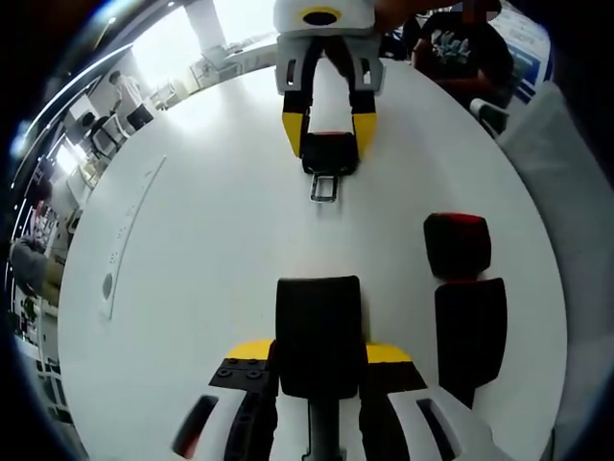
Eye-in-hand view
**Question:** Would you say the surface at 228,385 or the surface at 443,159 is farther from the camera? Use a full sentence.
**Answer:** Ranking the surface at 228,385 and the surface at 443,159 by depth, the farther comes out as the surface at 443,159.

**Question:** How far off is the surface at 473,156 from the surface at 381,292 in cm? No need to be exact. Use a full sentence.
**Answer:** The 3D distance between the surface at 381,292 and the surface at 473,156 comes to 21cm.

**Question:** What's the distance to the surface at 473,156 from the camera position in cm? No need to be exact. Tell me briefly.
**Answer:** The surface at 473,156 lies at roughly 18cm from the camera.

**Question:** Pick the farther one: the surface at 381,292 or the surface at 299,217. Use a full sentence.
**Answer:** From the camera's viewpoint, the farther of the surface at 381,292 and the surface at 299,217 is the surface at 299,217.

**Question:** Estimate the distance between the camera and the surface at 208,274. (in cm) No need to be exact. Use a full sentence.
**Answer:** As far as I can tell, the surface at 208,274 is 15cm from the camera.

